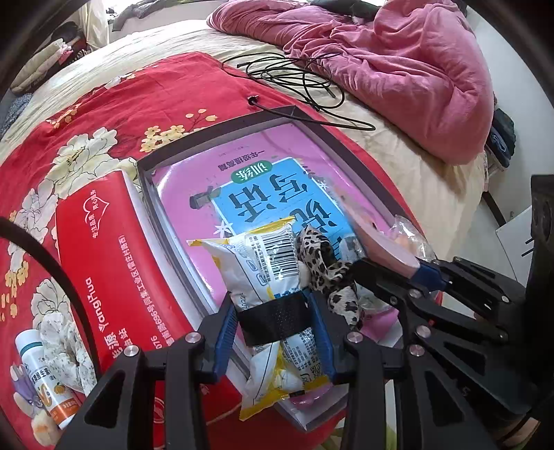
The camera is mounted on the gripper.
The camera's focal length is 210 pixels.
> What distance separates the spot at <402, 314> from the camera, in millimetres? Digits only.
91
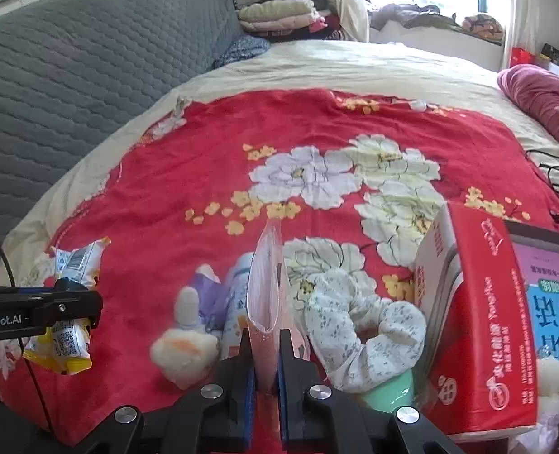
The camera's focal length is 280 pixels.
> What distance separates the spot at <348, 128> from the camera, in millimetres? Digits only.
484
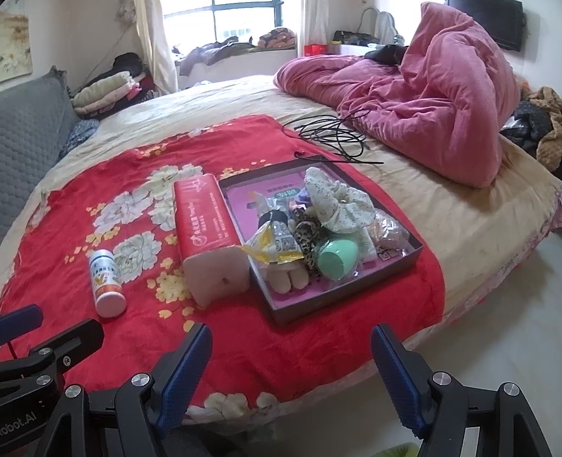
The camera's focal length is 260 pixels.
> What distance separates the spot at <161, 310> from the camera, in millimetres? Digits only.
306
